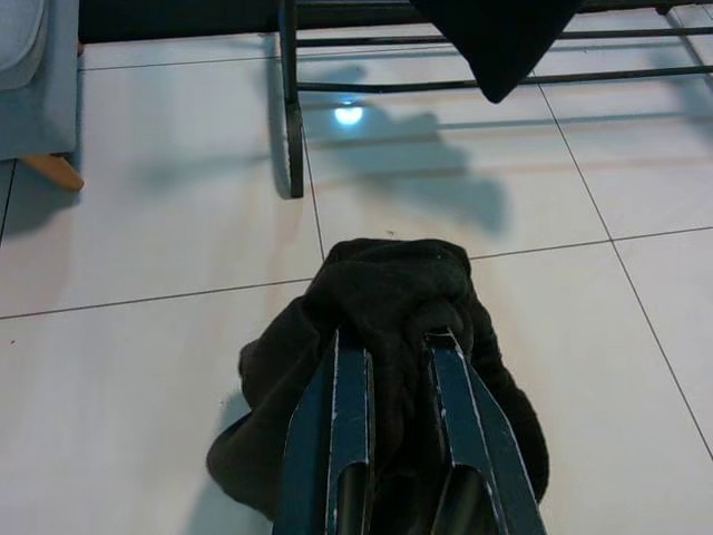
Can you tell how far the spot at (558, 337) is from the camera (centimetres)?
about 83.1 centimetres
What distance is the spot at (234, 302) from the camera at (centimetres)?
about 80.6 centimetres
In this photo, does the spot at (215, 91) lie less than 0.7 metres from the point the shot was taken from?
no
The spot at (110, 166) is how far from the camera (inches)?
about 35.5 inches
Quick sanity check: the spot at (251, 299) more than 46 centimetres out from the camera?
yes
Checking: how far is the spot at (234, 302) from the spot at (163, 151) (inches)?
about 14.6 inches
